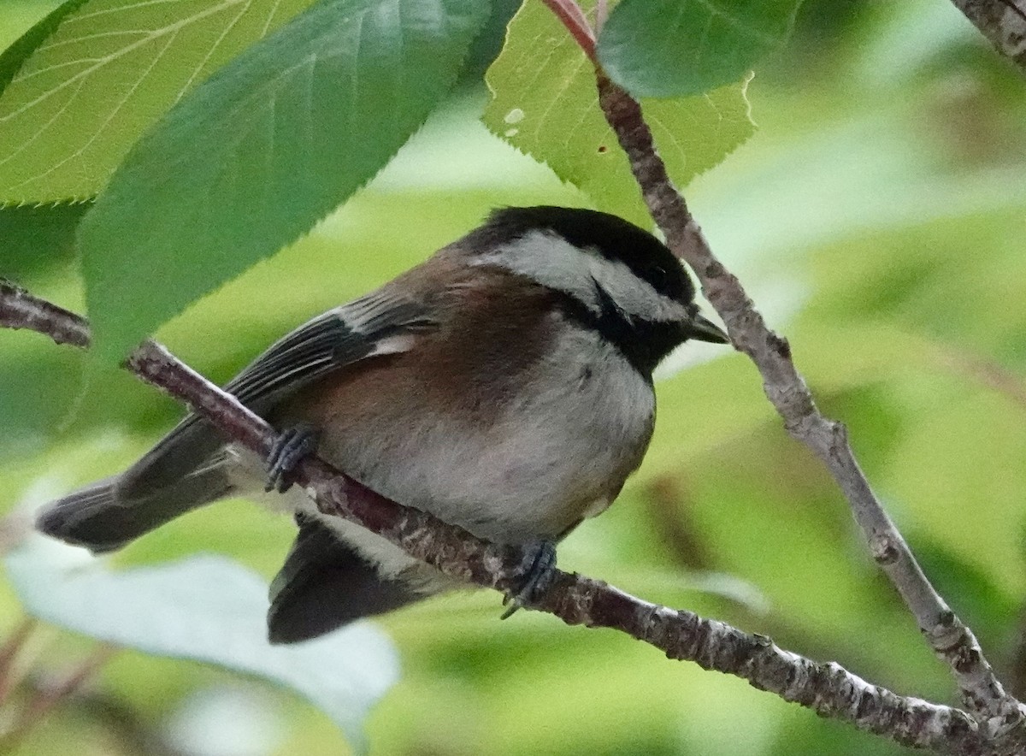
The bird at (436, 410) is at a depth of two hundred sixty-three millimetres.
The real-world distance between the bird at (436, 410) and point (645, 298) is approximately forty-seven millimetres.
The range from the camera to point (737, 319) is two hundred seven millimetres.
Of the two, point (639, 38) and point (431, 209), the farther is point (431, 209).
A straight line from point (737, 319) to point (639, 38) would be forty-four millimetres long.
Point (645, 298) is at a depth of two hundred ninety-two millimetres.
